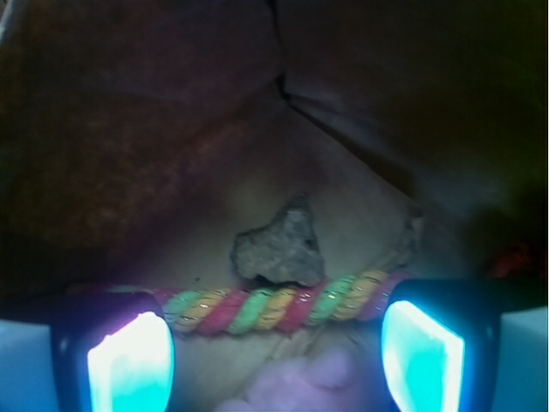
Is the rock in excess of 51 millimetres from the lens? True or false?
true
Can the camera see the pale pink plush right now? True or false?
true
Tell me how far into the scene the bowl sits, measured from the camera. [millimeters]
not visible
